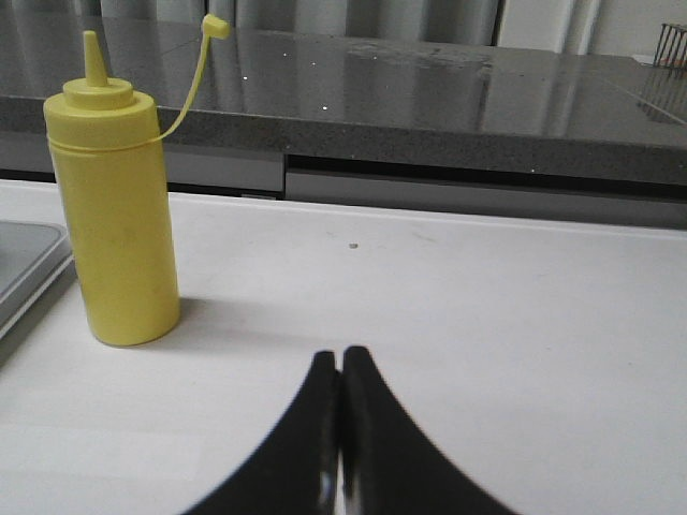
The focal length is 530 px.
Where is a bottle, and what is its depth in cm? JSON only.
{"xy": [103, 128], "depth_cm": 29.2}
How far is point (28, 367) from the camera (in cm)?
34.8
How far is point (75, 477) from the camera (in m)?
0.28
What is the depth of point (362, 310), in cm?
42.3
